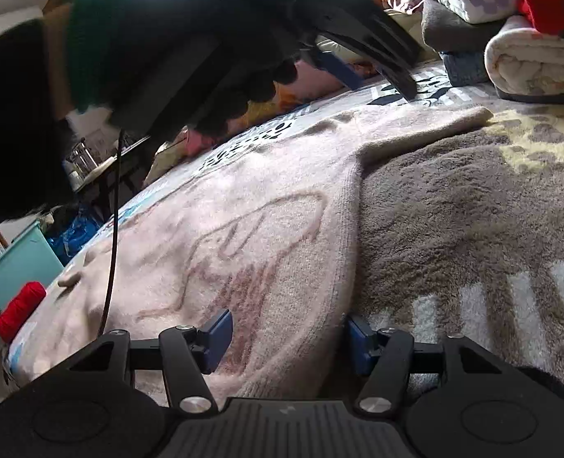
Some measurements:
Looking at this photo, is the surface at (x=476, y=75) or the bed near (x=474, y=221) farther from where the picture was taken?
=> the surface at (x=476, y=75)
Looking at this photo, is the surface at (x=465, y=275) or the surface at (x=378, y=20) farther from where the picture was taken?
=> the surface at (x=378, y=20)
Looking at this photo, is the surface at (x=308, y=266) or the surface at (x=474, y=306) farther from where the picture was taken?
=> the surface at (x=308, y=266)
